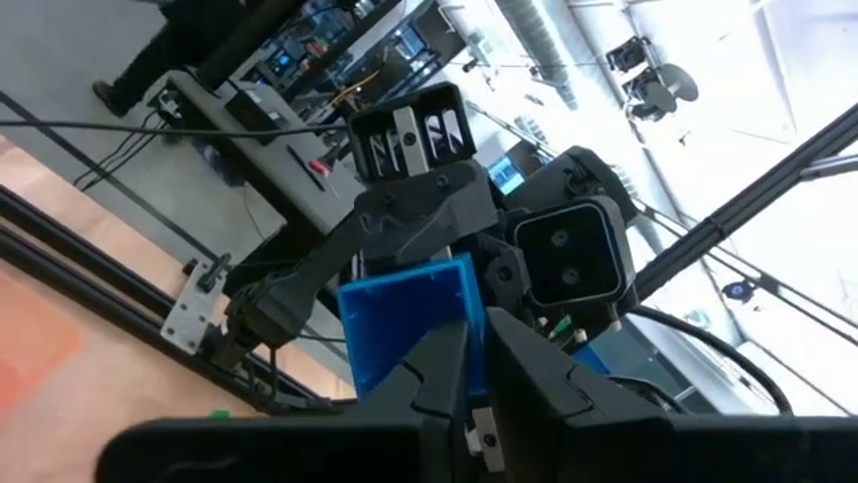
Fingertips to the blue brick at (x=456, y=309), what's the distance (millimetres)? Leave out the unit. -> 10
